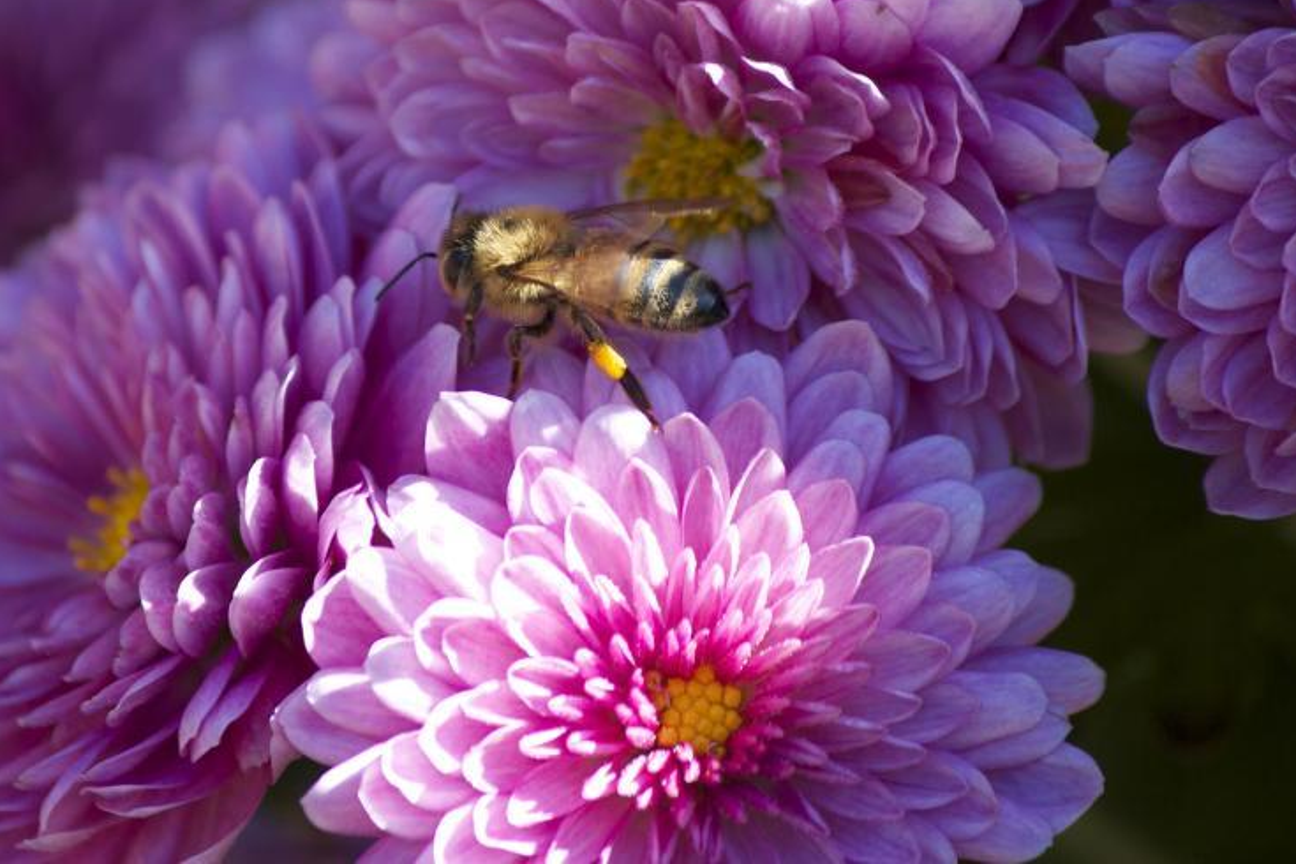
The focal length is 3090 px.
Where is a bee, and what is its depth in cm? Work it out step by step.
Location: (575, 281)
Endpoints: (388, 281), (723, 291)
Span in the image = √((723 − 388)² + (291 − 281)²) = 335 px
True span ≈ 1.5 cm
Distance from the camera = focal length × true span / span in the image = 3090 × 1.5 / 335 = 13.8 cm
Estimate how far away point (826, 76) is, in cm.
13.1
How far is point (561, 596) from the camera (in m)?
0.13
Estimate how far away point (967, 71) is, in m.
0.13
